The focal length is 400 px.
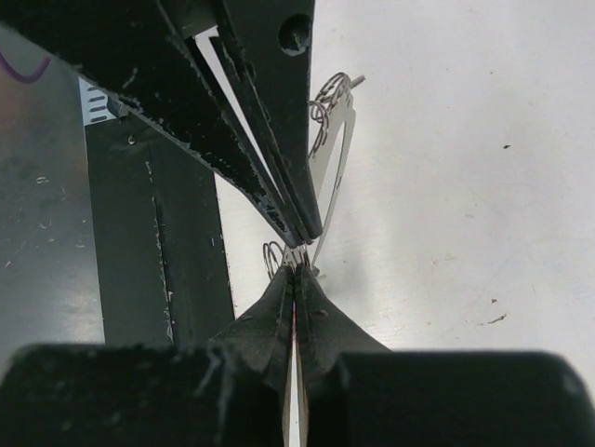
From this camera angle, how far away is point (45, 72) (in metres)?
0.42

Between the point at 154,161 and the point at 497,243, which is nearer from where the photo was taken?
the point at 497,243

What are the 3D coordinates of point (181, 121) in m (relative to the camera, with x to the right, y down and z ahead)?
(-0.026, -0.023, 0.091)

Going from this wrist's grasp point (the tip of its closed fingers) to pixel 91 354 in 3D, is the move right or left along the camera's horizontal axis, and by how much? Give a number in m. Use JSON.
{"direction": "left", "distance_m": 0.016}

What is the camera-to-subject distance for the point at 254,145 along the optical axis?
111 mm

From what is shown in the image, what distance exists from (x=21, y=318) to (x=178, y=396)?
1.494 ft

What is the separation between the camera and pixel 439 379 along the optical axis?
3.1 cm

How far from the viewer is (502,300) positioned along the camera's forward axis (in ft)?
1.17

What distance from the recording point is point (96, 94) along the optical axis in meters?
0.41

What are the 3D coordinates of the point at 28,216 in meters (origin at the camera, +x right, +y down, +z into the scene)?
(-0.274, -0.007, 0.406)

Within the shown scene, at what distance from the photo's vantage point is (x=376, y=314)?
36.4cm

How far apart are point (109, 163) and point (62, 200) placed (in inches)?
2.39

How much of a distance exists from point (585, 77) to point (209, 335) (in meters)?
0.43

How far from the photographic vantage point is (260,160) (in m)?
0.11

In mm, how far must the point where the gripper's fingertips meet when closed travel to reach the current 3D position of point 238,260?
239

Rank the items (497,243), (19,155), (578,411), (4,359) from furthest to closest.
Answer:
(19,155)
(4,359)
(497,243)
(578,411)

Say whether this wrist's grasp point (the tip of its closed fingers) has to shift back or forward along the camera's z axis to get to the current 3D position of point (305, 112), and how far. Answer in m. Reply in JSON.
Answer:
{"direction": "back", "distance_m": 0.046}

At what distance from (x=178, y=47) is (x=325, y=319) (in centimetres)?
6.5

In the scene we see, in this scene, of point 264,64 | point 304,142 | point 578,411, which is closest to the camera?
point 578,411

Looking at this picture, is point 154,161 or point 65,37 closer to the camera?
point 65,37

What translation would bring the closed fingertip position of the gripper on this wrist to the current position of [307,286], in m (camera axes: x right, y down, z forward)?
(0.004, -0.001, -0.031)

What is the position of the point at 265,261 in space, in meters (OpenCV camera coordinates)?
(-0.030, 0.036, 0.378)

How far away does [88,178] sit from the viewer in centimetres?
40.5

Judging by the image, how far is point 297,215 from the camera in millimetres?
133

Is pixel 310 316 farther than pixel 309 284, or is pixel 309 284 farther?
pixel 309 284

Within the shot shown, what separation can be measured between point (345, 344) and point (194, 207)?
0.33 metres

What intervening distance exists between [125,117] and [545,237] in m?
0.42
